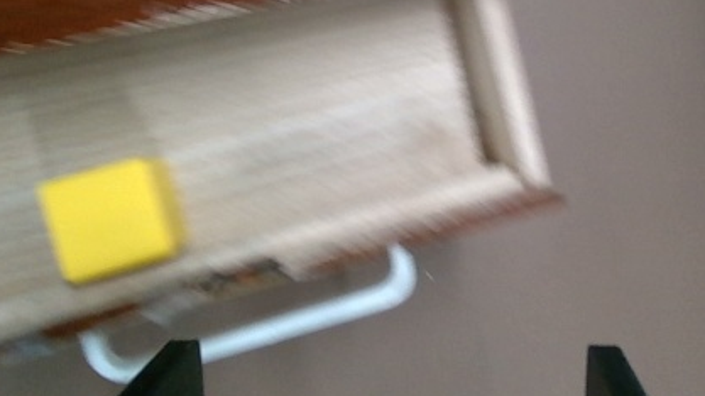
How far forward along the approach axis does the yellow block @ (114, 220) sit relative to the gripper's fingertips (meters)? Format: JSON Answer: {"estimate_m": 0.161}
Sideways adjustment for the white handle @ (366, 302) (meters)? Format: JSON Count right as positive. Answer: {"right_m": -0.031}
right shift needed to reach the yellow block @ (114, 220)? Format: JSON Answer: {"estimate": false}
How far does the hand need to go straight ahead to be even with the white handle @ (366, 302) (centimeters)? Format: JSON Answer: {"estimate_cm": 19.6}
